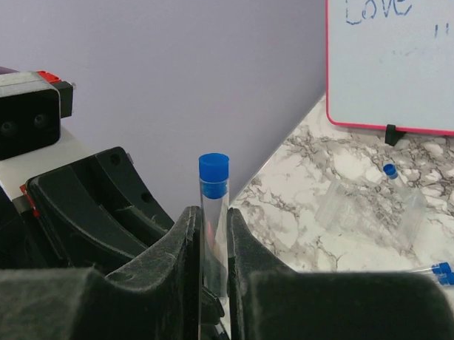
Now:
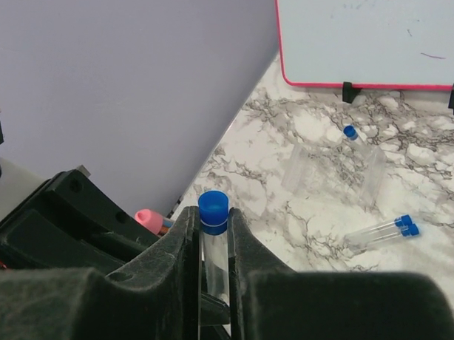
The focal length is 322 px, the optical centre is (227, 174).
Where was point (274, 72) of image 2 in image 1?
[319, 112]
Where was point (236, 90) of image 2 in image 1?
[279, 125]
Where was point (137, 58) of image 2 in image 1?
[191, 85]
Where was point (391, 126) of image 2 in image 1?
[434, 172]
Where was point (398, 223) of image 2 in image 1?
[435, 270]
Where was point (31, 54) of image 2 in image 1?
[100, 72]
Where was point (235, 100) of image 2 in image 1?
[277, 136]
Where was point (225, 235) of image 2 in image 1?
moved
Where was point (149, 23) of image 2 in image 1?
[206, 55]
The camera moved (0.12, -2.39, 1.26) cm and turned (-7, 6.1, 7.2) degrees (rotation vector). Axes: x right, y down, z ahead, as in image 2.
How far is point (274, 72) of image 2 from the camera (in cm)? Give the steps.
Match in image 1: (319, 112)
Lens distortion: small
Without the rotation = (319, 112) rotated by (7, -6.1, -7.2) degrees = (274, 63)
Parallax in y = 63 - 72 = -9 px, too small to triangulate
Estimated depth ≈ 67.8 cm
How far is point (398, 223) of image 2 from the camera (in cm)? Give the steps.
Match in image 1: (435, 270)
Lens distortion: small
Without the rotation = (435, 270) rotated by (7, -6.1, -7.2) degrees = (392, 202)
Parallax in y = 202 - 223 = -21 px
Pixels from centre = 202 - 174 = 28 px
Depth = (focal length * move down - pixels from centre * move ahead) / parallax = (322 * (-2.39) - 28 * 1.26) / (-21) = (-769.58 - 35.28) / (-21) = -804.86 / (-21) = 38.3 cm
